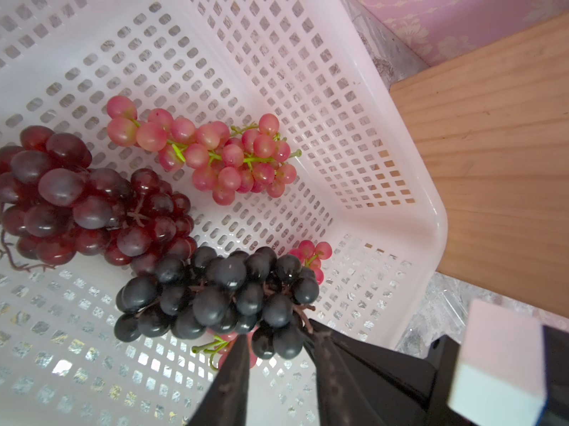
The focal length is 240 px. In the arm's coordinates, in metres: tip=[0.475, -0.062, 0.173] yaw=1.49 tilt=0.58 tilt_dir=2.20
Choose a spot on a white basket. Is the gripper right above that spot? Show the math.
White basket: pixel (211, 59)
Spot straight below the gripper: (244, 292)
Gap right in the picture: about 0.003 m
Gap up in the picture: about 0.162 m
Picture right, in the arm's axes = (cos(yaw), sin(yaw)) = (cos(1.49), sin(1.49)) = (0.081, 0.997)
Picture up, in the arm's axes = (-sin(yaw), cos(yaw)) = (-0.997, 0.081)
Move = gap right * picture right + gap up * picture up = 0.003 * (0.081, 0.997) + 0.162 * (-0.997, 0.081) = (-0.161, 0.016) m
Goal = tip + move = (0.475, -0.062) + (-0.161, 0.016) = (0.314, -0.046) m
Length of the move = sqrt((-0.161)^2 + 0.016^2) = 0.162 m
Lined up (within 0.02 m)? 0.162 >= 0.02, so no
